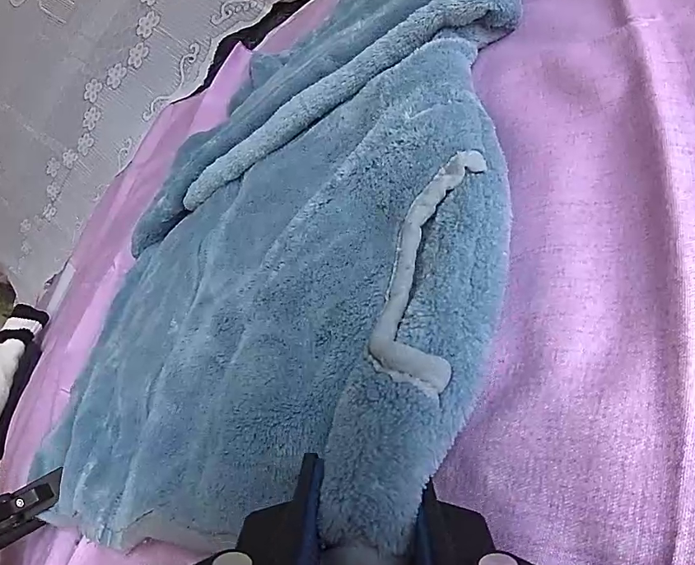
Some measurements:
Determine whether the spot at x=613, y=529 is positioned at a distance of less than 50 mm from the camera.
no
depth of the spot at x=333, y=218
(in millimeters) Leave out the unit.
188
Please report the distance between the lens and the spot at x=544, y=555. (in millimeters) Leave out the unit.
81
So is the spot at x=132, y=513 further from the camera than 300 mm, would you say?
no
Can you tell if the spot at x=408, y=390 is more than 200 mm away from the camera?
no
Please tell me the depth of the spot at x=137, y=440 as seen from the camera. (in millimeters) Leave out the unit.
213
